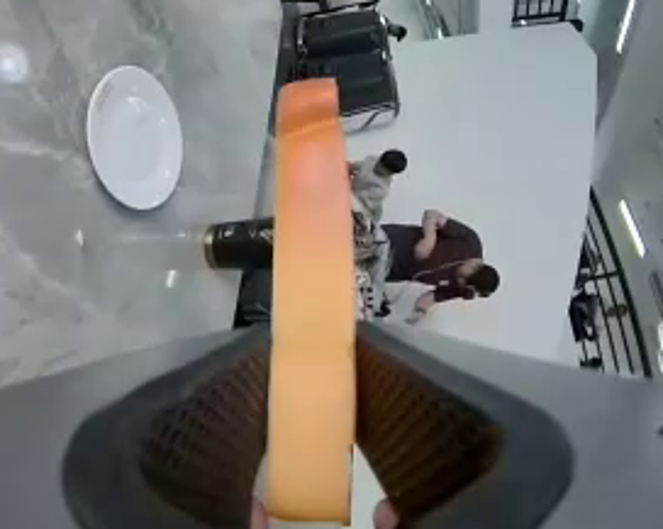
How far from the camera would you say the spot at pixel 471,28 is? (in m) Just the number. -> 3.94
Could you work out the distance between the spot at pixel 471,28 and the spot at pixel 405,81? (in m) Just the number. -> 1.46
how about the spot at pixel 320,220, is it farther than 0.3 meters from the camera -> No.
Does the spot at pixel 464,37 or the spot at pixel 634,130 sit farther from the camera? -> spot at pixel 634,130
